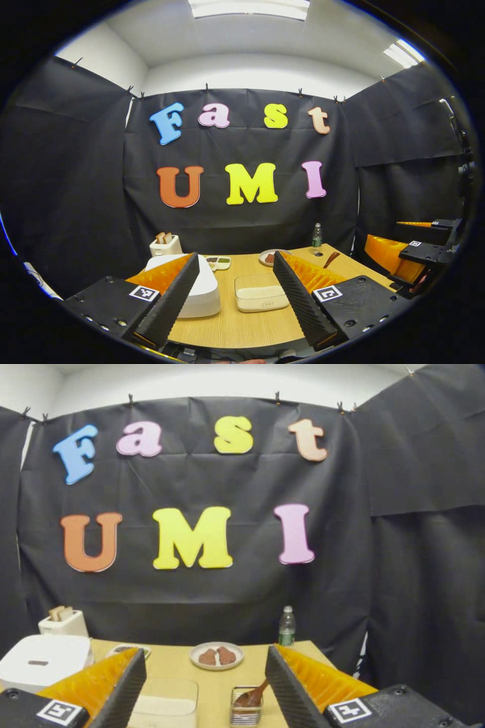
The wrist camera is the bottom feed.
The chopstick holder at pixel (243, 713) is how far from the camera? In centimeters, please. Round it. Tell me briefly.

Roughly 43 centimetres from the viewpoint.

Checking: how far is point (275, 489) from my camera right now? In centimeters, please. Round it. Tell me briefly.

Looks like 119 centimetres.

Measure how far point (235, 697) and point (351, 696) are from each other. In centimeters, please. Round it. Tell me briefly.

Roughly 60 centimetres in a straight line.

What's the camera depth reading for point (259, 656)? In centimeters, please. Round it. Tell me briefly.

84 centimetres.

How far is point (235, 697) from where the picture was taken? In centimeters, please. Round it. Tell me briefly.

Around 53 centimetres.

How far off is point (351, 696) from whoever took this picture? In centimeters, please. Round it. Answer in a sentence.

Point (351, 696) sits about 8 centimetres away.

Between point (298, 415) and point (43, 607), which is at greater depth? Tell me briefly.

Point (298, 415), I'd say.

Compute the depth of point (264, 513) in camera coordinates. In centimeters, please. Round it. Tell me briefly.

Somewhere near 117 centimetres.

